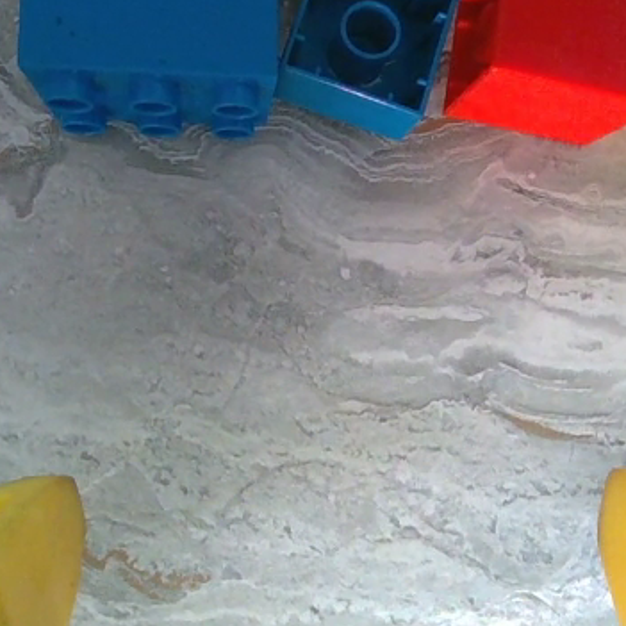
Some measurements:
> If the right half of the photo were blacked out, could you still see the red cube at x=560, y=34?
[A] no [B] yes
A
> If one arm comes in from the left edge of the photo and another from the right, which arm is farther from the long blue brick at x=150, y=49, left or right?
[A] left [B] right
B
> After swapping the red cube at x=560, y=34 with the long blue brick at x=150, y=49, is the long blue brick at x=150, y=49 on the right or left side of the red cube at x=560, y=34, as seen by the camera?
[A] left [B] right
B
